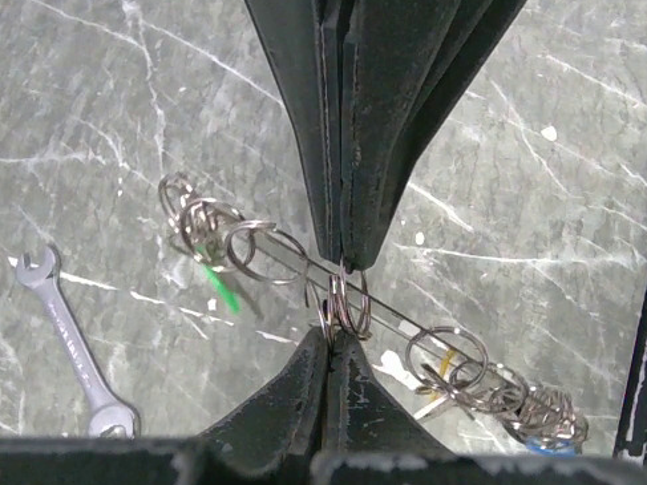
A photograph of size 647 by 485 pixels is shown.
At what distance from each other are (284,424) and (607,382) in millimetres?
272

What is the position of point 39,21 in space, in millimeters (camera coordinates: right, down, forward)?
(-249, -194, 529)

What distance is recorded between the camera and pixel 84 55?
0.499m

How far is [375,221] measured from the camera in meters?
0.124

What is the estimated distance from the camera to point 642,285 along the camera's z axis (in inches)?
12.26

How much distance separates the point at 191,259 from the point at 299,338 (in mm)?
98

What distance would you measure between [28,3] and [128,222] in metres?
0.264

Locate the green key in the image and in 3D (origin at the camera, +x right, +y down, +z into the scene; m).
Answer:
(221,290), at (-0.065, 0.031, 0.376)

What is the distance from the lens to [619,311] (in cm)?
31.0

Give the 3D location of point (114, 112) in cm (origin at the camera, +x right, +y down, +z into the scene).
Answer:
(-16.3, -10.2, 46.6)

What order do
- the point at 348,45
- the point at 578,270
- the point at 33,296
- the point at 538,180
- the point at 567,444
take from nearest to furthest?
1. the point at 348,45
2. the point at 567,444
3. the point at 578,270
4. the point at 538,180
5. the point at 33,296

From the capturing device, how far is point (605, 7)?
380 millimetres

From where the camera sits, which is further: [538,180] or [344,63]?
[538,180]

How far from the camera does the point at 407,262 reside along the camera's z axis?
1.164 feet

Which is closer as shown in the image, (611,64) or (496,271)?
(496,271)

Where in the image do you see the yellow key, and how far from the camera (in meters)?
(443, 370), 0.321 meters

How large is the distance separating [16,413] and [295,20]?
39.2 centimetres

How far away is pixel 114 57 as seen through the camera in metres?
0.488

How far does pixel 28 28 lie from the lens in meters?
0.530
